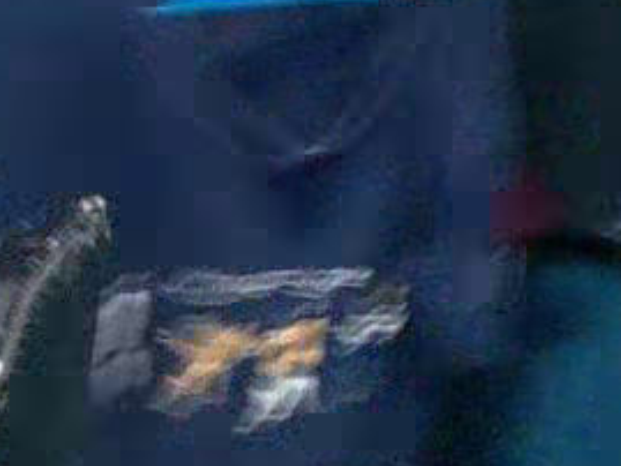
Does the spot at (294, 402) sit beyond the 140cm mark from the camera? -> No
